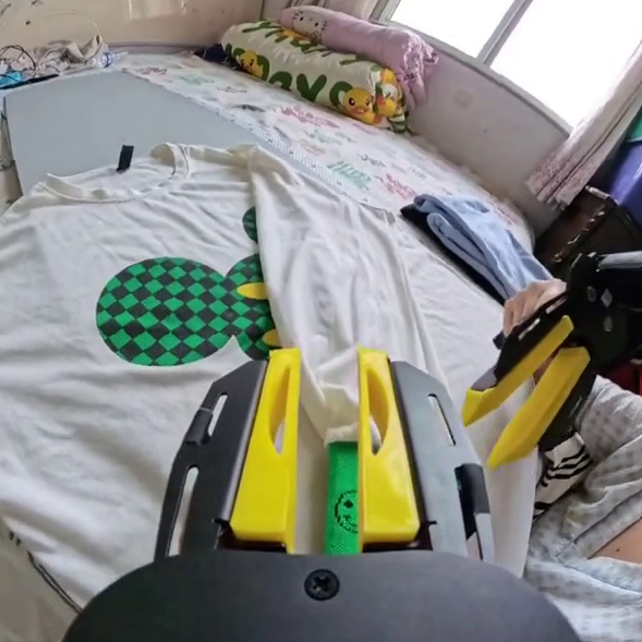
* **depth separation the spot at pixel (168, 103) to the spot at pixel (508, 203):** 44 inches.
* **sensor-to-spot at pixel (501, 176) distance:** 82 inches.
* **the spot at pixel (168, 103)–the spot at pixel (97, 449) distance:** 47 inches.
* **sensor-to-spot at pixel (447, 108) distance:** 82 inches.
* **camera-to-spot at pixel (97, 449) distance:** 9 inches.
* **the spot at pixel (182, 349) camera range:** 13 inches.
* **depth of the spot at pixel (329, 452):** 12 inches.
